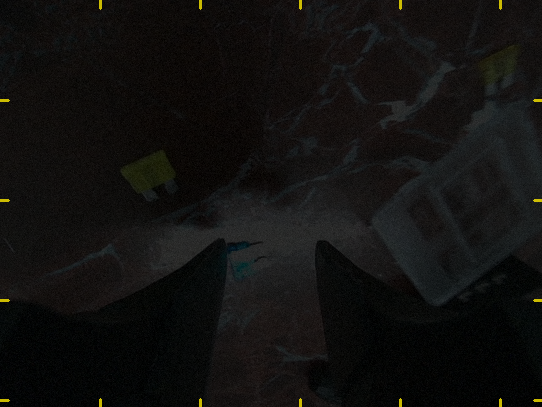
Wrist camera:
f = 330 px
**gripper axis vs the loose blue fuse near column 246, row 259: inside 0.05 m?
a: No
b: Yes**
b

